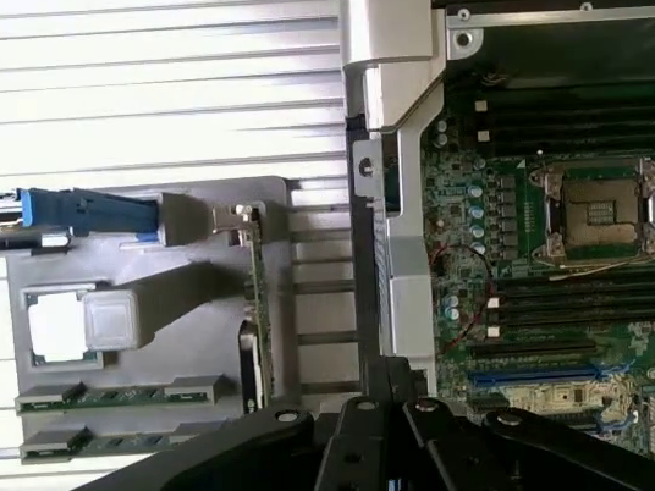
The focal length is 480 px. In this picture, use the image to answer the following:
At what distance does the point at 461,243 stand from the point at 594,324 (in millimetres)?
114

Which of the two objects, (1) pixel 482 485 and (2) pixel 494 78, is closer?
(1) pixel 482 485

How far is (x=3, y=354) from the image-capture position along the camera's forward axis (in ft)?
1.272

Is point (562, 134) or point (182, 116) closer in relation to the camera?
point (562, 134)

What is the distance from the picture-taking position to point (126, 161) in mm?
375

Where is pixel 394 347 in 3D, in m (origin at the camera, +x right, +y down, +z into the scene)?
(0.028, 0.042, 0.199)

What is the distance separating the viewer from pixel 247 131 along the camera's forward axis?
0.369m

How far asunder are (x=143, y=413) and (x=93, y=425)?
0.043 m

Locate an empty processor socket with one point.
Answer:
[600, 204]

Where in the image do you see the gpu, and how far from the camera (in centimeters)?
[257, 292], 28.8 centimeters

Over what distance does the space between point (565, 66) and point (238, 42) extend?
231 millimetres

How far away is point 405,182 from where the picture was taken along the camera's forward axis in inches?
8.24

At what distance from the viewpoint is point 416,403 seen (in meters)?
0.113

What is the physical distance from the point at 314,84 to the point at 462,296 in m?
0.193

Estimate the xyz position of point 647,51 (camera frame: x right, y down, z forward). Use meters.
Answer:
(0.181, -0.110, 0.261)

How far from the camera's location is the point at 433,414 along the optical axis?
106 mm

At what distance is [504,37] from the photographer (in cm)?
20.8

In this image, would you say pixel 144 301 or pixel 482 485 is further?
pixel 144 301

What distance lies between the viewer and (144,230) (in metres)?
0.321
